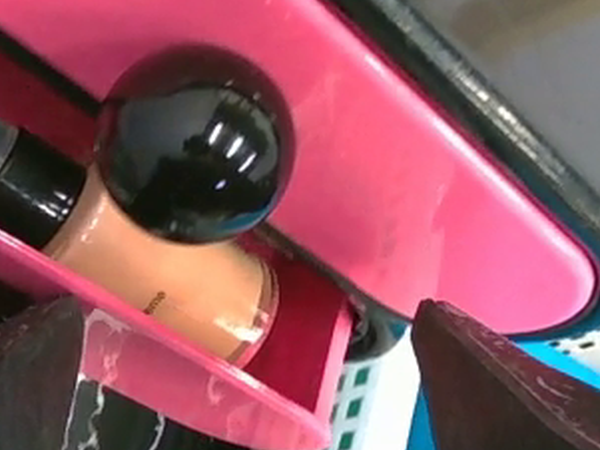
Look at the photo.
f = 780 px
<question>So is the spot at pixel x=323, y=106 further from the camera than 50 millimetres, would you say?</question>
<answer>yes</answer>
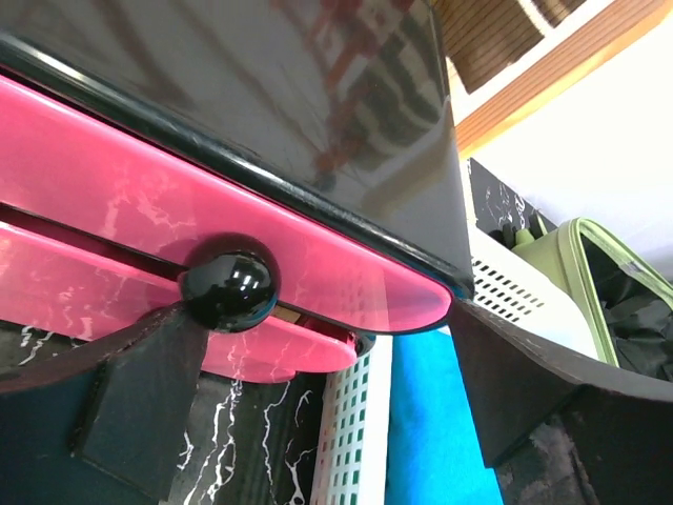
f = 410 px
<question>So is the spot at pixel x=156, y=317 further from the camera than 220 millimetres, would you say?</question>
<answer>no</answer>
